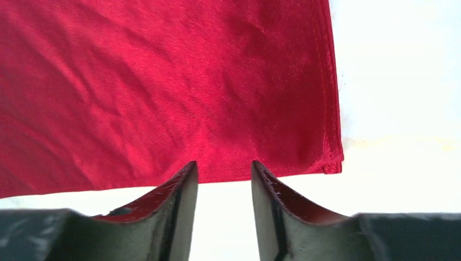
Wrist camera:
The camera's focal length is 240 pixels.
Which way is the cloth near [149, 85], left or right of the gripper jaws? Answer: left
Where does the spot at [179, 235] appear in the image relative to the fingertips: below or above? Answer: below
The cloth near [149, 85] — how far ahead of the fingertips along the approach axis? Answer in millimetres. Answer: 46
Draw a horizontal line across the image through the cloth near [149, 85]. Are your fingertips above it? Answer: no
